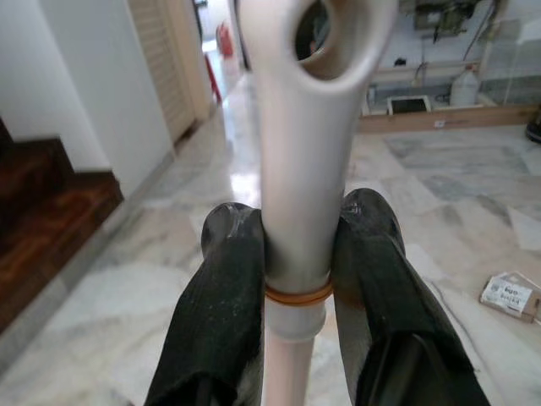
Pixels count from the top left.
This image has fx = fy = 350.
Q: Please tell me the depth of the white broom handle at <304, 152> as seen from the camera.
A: ~70 mm.
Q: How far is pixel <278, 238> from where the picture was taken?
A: ~85 mm.
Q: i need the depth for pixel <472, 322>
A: ~928 mm.
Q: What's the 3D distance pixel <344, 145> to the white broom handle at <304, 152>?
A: ~9 mm.
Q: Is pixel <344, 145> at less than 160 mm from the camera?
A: Yes.
